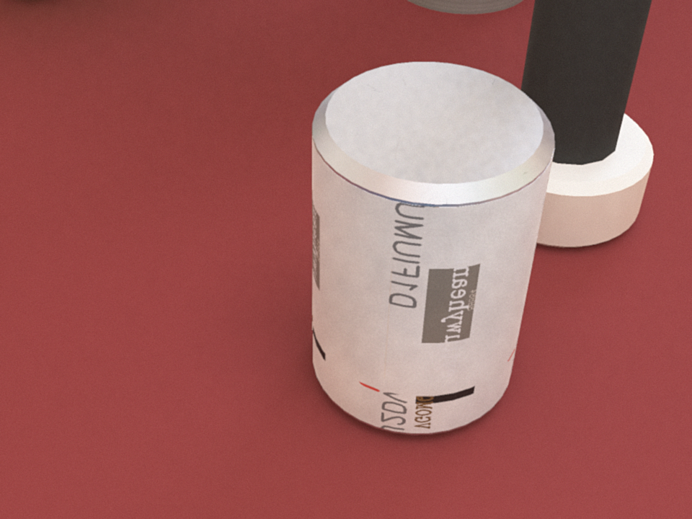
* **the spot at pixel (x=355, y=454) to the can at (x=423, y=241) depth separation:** 5.7 cm
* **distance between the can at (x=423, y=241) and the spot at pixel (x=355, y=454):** 9.4 cm
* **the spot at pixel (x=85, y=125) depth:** 49.0 cm
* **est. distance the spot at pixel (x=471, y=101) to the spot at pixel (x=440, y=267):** 5.5 cm
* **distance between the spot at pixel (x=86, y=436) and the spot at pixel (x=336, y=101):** 14.6 cm
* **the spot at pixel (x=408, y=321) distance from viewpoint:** 31.0 cm
